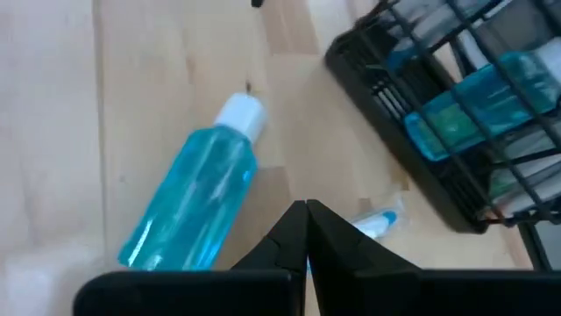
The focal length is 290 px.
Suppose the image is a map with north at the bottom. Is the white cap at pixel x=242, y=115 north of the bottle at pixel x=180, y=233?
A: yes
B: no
B

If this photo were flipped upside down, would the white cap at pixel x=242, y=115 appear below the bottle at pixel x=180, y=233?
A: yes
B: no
A

